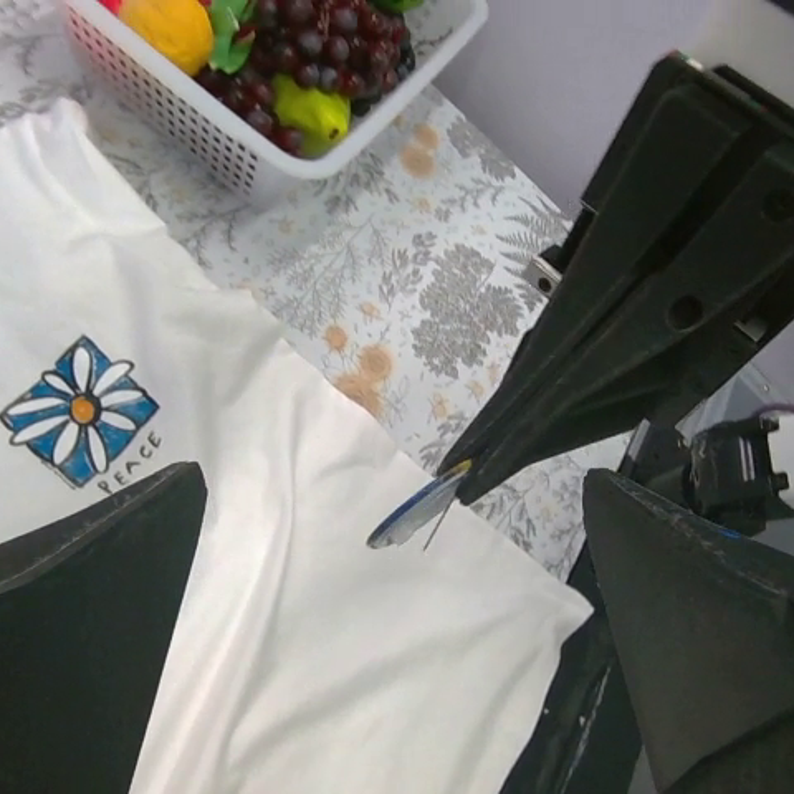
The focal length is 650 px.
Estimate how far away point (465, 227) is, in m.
0.648
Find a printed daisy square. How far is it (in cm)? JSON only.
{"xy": [85, 409], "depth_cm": 41.8}
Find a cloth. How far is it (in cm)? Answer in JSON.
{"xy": [66, 359], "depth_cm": 42.1}
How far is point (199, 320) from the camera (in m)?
0.447
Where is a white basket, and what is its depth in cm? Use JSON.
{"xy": [143, 78], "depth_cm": 46.0}
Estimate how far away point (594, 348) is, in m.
0.180
